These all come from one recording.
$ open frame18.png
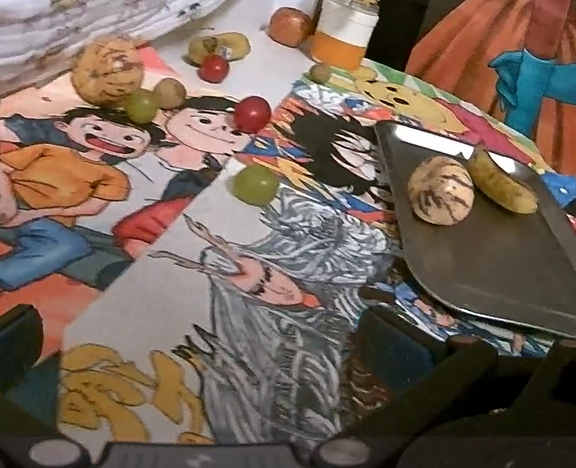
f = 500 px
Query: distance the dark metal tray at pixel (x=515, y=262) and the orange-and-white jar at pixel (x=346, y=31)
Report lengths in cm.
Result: roughly 42.6 cm
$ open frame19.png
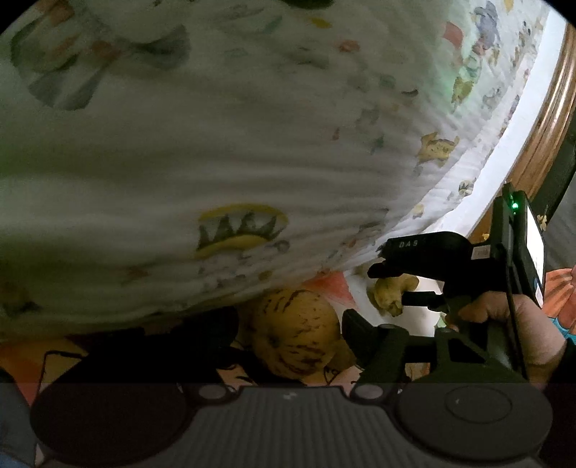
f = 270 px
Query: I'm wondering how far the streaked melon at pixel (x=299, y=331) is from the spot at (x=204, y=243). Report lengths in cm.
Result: roughly 7.5 cm
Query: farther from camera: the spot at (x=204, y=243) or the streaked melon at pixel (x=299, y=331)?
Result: the streaked melon at pixel (x=299, y=331)
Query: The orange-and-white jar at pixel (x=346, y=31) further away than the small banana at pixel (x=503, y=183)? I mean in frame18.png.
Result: yes
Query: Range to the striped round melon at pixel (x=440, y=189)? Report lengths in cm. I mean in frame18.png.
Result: roughly 34.7 cm
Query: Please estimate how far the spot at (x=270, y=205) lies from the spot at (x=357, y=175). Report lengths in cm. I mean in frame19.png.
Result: roughly 4.7 cm
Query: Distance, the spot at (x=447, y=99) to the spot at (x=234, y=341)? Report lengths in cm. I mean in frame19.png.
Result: roughly 18.5 cm
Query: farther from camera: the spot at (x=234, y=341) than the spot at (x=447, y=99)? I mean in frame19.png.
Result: yes
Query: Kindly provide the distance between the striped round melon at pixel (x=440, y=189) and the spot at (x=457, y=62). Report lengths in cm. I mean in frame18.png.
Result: roughly 69.0 cm
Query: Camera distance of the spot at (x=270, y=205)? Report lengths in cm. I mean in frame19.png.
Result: roughly 8.9 cm
